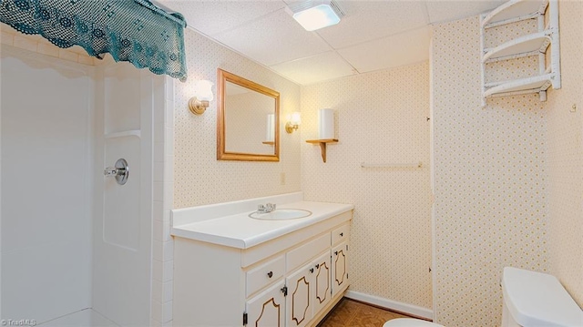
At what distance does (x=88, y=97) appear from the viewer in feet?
7.02

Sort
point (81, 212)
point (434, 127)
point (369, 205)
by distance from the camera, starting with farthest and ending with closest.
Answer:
point (369, 205), point (81, 212), point (434, 127)

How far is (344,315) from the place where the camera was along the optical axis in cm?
233

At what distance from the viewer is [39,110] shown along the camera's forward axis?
6.23 ft

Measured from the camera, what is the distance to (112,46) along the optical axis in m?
1.33

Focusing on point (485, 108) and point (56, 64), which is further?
point (56, 64)

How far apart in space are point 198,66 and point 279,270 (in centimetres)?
142

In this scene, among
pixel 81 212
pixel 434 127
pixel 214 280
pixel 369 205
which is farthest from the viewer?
pixel 369 205

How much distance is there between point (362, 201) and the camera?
102 inches

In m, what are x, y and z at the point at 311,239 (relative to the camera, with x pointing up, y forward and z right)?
(-0.54, 1.96, 0.14)

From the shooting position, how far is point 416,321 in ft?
4.98

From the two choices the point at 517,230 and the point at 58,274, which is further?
the point at 58,274

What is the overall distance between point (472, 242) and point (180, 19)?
218 cm

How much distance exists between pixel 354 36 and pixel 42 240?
257cm

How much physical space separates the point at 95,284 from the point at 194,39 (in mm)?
1935

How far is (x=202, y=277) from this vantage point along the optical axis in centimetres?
153

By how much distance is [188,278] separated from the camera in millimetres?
1601

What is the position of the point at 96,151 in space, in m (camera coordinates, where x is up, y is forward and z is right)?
(0.09, 2.13, -1.51)

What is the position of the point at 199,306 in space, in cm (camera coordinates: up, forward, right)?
(-80, 154, -52)

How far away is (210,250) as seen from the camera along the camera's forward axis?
4.91ft

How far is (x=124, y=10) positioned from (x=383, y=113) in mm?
2053

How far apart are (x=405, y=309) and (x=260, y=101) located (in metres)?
2.19

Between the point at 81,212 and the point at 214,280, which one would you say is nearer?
the point at 214,280
